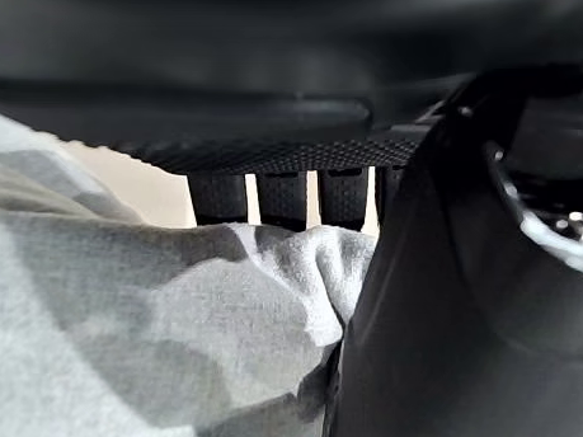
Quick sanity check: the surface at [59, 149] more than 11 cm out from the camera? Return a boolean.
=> true
